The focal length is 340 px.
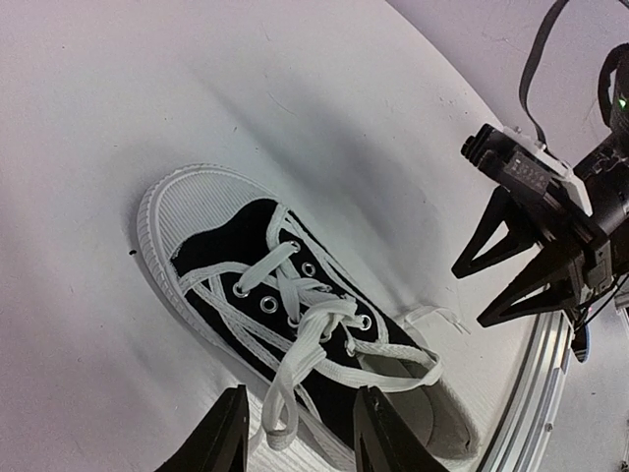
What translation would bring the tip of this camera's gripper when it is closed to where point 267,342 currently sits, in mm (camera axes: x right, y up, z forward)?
(-18, 0, 55)

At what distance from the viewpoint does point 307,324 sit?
0.13m

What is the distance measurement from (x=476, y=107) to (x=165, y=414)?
1.962 ft

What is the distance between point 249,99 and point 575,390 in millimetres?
555

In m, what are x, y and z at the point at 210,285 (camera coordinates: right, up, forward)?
(-0.046, -0.027, 0.157)

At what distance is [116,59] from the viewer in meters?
0.23

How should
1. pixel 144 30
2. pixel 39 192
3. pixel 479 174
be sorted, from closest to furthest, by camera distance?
pixel 39 192 → pixel 144 30 → pixel 479 174

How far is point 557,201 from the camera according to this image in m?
0.18

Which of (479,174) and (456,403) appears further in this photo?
(479,174)

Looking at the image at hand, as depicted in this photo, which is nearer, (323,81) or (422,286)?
(422,286)

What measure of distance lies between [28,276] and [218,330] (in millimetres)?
125

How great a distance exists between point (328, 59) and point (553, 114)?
464 mm

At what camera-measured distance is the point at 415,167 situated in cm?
34.3

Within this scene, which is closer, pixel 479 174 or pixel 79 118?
pixel 79 118

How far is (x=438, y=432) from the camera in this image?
15.3 cm

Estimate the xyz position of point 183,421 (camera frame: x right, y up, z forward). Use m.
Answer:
(-0.071, -0.110, 0.162)

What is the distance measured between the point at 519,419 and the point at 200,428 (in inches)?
13.74

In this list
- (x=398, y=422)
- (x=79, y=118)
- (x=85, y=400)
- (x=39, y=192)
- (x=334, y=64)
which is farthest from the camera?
(x=334, y=64)

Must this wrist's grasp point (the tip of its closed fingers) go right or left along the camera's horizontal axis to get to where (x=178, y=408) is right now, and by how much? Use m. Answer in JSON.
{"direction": "left", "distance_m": 0.074}

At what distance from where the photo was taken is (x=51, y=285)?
15.7cm

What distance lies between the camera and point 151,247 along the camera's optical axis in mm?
165

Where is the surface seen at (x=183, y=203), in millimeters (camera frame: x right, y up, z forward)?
(-67, 15, 174)

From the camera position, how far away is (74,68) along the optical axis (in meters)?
0.21

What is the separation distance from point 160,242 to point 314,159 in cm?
15.9

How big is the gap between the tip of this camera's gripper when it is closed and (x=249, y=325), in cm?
6.4

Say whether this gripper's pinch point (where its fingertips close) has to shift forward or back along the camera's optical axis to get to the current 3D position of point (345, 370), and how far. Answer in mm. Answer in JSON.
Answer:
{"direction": "forward", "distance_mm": 46}

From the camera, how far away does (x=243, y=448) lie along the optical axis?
84 millimetres
